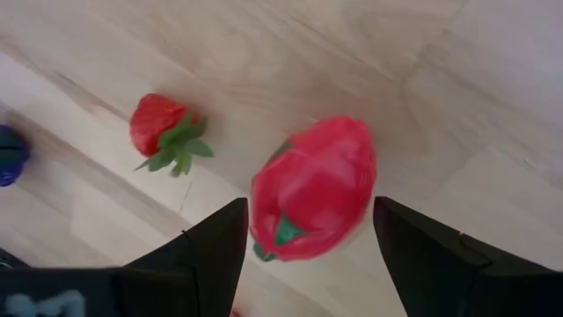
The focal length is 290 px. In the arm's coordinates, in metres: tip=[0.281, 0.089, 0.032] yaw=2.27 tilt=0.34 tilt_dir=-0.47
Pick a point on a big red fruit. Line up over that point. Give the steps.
Big red fruit: pixel (313, 189)
Spot straight below the gripper: (310, 208)
Error right in the picture ≈ 0.001 m
Error up in the picture ≈ 0.011 m
Picture right, in the arm's axes = (cos(yaw), sin(yaw)) = (cos(2.27), sin(2.27)) = (-0.644, 0.765)
Picture up, in the arm's axes = (-sin(yaw), cos(yaw)) = (-0.765, -0.644)
Move = error right · picture right + error up · picture up = 0.001 · (-0.644, 0.765) + 0.011 · (-0.765, -0.644) = (-0.009, -0.006) m
Target = tip + move = (0.281, 0.089) + (-0.009, -0.006) = (0.272, 0.083) m
Length of the move = √((-0.009)² + (-0.006)²) = 0.011 m
Lined up before moving (within 0.02 m)? 0.011 < 0.02, so yes
